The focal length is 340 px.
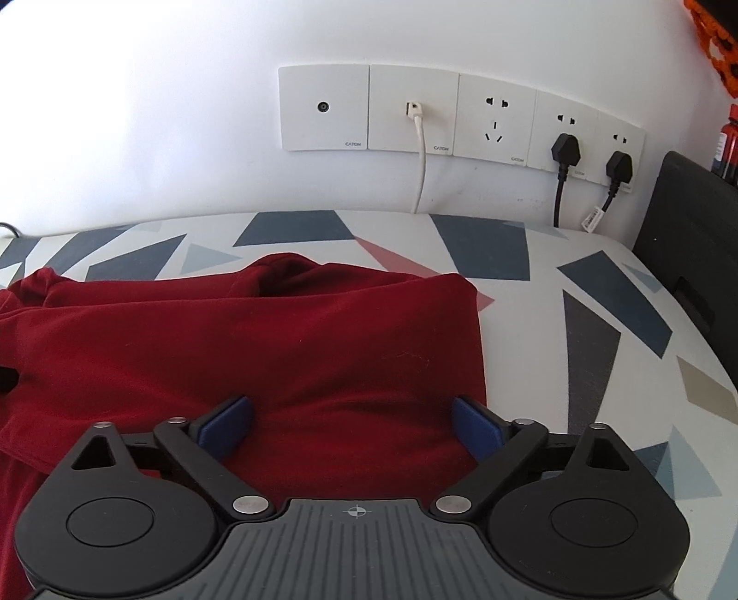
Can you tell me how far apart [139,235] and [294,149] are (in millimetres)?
190

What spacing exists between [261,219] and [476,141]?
0.757 ft

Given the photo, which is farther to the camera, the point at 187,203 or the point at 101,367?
the point at 187,203

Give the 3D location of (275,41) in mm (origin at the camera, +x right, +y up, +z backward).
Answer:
(-72, 260, -242)

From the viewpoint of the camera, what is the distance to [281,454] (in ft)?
0.387

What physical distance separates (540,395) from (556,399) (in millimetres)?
10

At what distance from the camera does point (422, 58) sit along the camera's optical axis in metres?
0.251

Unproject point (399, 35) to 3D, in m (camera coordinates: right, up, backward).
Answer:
(0.043, 0.262, -0.237)

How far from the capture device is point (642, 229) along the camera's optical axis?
0.304m

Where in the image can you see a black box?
(692, 240)

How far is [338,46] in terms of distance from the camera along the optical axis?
0.809 ft

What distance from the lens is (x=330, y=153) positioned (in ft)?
1.034

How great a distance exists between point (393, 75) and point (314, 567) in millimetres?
344

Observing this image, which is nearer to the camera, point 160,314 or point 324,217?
point 160,314

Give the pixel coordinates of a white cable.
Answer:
(423, 162)

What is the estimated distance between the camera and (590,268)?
275 mm

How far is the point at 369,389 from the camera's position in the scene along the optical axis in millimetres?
136

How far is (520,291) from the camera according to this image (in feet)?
0.790

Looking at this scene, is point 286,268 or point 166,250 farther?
point 166,250
